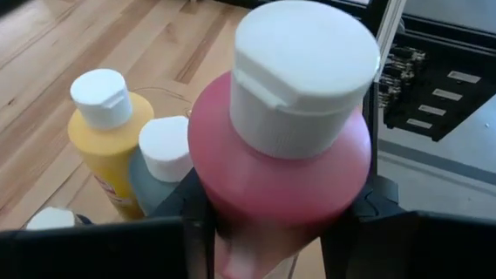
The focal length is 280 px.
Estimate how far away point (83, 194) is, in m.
0.283
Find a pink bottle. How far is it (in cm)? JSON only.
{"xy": [281, 146], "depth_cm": 6.6}
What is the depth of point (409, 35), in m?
0.468
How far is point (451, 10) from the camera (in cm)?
222.1
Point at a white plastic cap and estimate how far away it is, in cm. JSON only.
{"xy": [162, 136], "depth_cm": 13.5}
